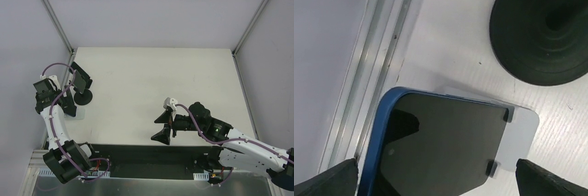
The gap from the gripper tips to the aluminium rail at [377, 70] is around 18.7 cm.
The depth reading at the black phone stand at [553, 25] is 22.8 cm.
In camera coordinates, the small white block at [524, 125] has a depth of 26.7 cm.
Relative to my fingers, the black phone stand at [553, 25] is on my right.
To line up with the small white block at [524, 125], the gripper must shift right.
